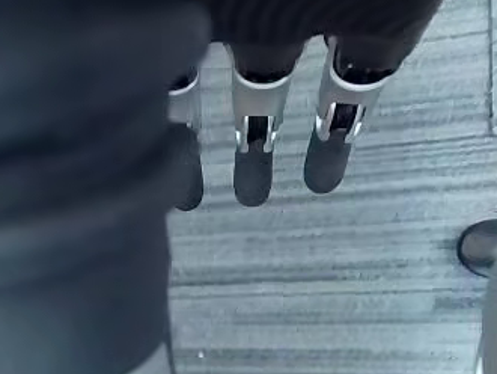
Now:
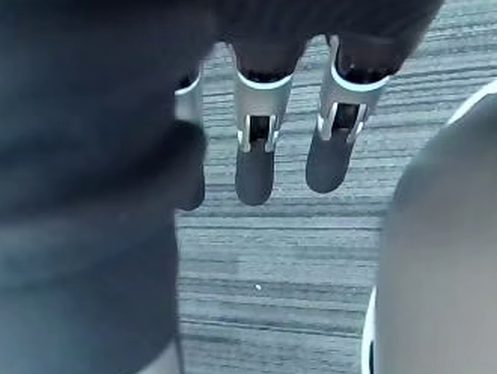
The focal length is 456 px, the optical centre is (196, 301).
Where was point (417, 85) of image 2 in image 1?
hidden
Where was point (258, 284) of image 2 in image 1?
[200, 352]
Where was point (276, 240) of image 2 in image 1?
[215, 307]
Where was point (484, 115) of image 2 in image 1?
moved
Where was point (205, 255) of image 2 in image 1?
hidden
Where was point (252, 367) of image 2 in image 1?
out of view
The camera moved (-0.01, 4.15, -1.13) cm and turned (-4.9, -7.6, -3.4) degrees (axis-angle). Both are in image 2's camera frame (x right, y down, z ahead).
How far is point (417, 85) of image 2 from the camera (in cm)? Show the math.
Match in image 1: hidden, so can't triangulate
Depth by eye ≈ 51.9 cm
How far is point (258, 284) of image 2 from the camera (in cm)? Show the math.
Match in image 1: (200, 352)
Lens distortion: small
Without the rotation = (200, 352) rotated by (4.9, 7.6, 3.4) degrees = (259, 315)
Disparity in y = 315 − 284 = 31 px
Pixels from centre = 315 − 301 = 14 px
Depth = (focal length × move down − pixels from centre × move ahead) / disparity = (456 × 4.15 − 14 × (-1.13)) / 31 = (1892.4 − (-15.82)) / 31 = 1908.22 / 31 = 61.6 cm
